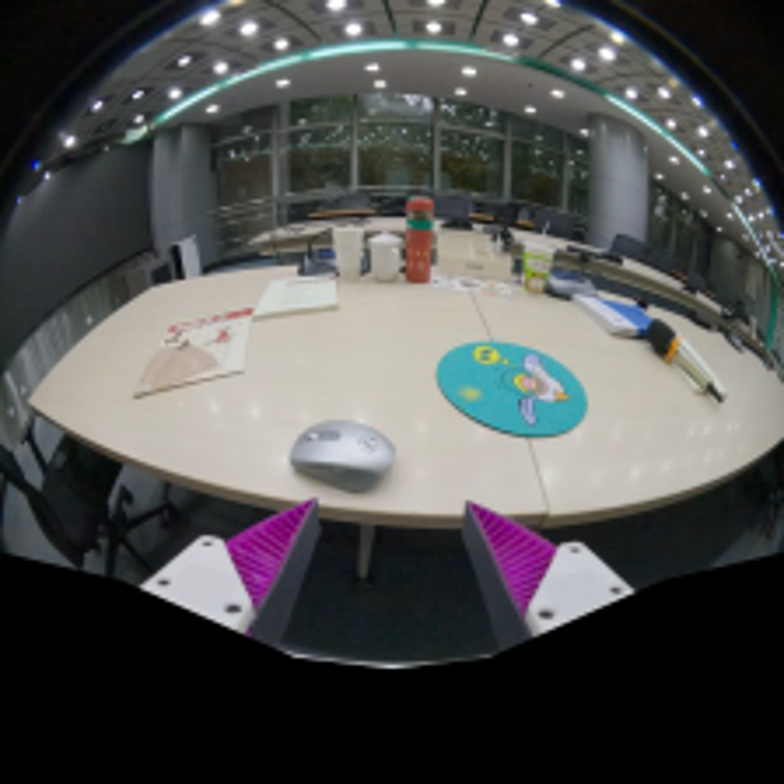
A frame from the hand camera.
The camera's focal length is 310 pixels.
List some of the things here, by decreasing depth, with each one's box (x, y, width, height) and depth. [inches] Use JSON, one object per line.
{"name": "black office chair", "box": [287, 203, 31, 21], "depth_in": 153.7}
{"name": "black office chair", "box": [336, 192, 35, 18], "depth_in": 148.8}
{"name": "black office chair", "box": [532, 206, 42, 36], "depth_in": 117.3}
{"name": "black office chair", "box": [374, 196, 32, 21], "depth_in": 114.1}
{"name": "black office chair", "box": [434, 196, 38, 24], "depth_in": 106.4}
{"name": "black office chair", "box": [609, 234, 42, 28], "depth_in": 102.9}
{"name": "white cup", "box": [368, 234, 34, 50], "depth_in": 28.2}
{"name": "white cup", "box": [332, 228, 32, 52], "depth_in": 27.3}
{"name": "white notebook", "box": [252, 276, 84, 42], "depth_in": 26.2}
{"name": "green cup", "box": [525, 242, 28, 52], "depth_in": 26.0}
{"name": "red bottle", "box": [406, 196, 28, 88], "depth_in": 25.6}
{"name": "blue and white book", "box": [570, 294, 81, 42], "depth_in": 23.4}
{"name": "magazine", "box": [133, 308, 119, 88], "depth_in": 18.2}
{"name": "round teal mouse pad", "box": [438, 343, 150, 95], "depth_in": 15.0}
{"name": "silver computer mouse", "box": [290, 420, 106, 74], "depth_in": 10.1}

